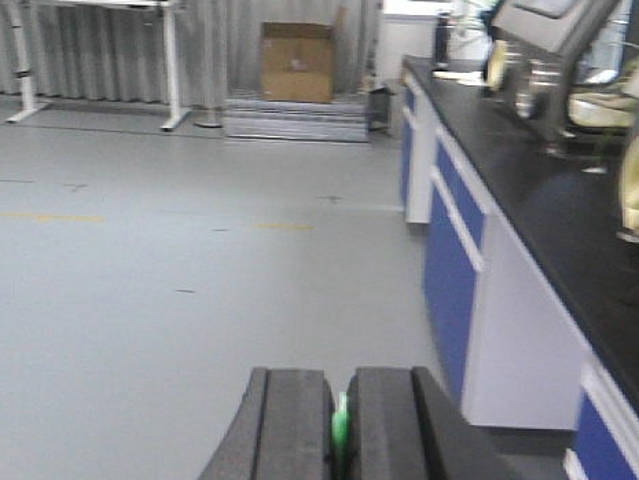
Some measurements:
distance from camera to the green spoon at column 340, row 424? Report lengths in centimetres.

around 10.6 cm

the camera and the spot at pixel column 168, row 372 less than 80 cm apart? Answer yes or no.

no

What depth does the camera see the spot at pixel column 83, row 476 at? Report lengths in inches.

around 62.4 in

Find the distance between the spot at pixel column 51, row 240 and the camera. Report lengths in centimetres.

around 281.7 cm

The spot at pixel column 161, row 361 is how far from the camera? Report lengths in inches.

around 80.2 in

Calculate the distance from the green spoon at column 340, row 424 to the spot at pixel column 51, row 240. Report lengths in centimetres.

around 292.4 cm

